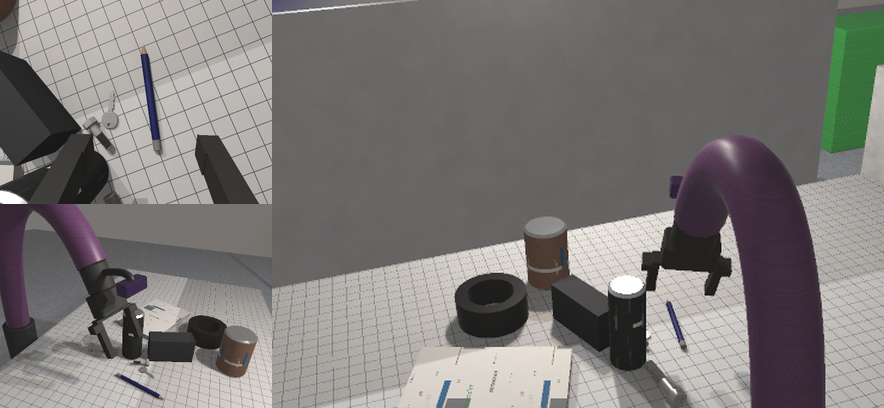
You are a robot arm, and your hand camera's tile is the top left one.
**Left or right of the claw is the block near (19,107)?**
Left

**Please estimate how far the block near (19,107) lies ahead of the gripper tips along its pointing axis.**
Around 4.8 cm

